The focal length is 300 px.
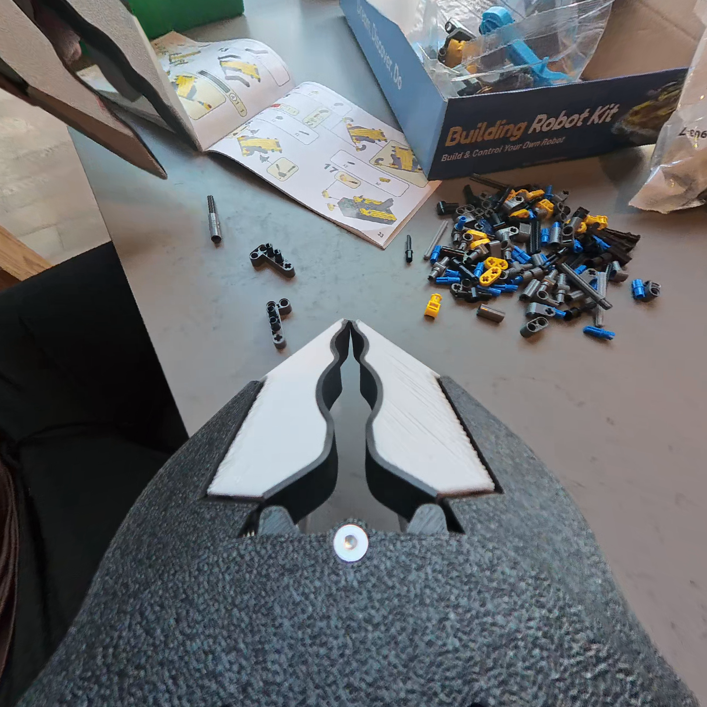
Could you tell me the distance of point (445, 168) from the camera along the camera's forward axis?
0.238 m

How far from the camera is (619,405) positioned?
174mm

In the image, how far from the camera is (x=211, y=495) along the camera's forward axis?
0.063m

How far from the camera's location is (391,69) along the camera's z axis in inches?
10.37

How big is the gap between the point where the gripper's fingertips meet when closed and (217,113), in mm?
246

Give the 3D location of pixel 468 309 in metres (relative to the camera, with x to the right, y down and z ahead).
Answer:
(0.077, -0.030, 0.199)

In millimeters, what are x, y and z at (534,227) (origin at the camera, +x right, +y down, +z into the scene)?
(138, -96, 226)

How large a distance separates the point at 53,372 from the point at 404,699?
389 mm

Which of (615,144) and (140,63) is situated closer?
(140,63)

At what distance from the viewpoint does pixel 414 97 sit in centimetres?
23.7

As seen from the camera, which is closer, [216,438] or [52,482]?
[216,438]

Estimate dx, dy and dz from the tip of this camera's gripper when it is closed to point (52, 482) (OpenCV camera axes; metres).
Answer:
(-0.239, 0.117, 0.083)

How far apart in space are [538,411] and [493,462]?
12.6 cm

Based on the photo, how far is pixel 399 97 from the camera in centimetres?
26.2

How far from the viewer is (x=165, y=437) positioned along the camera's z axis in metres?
0.317

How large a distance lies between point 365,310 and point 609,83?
23.6 centimetres

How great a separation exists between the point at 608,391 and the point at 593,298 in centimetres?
6.0

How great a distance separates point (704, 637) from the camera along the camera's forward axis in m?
0.131

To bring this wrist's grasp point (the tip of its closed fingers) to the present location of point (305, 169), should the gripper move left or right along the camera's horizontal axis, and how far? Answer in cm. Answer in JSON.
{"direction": "left", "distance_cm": 3.9}

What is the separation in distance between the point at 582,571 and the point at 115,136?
27.2 centimetres

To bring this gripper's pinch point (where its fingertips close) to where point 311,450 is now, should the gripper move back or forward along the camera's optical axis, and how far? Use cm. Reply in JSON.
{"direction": "back", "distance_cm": 8.0}

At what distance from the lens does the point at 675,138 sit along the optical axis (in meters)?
0.210

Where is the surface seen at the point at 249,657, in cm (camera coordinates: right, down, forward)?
(-1.4, 4.1, 4.0)

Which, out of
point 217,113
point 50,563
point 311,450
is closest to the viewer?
point 311,450

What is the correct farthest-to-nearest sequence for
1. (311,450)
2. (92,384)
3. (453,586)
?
(92,384) → (311,450) → (453,586)

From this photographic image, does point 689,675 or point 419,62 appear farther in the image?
point 419,62

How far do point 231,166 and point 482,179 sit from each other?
212 mm
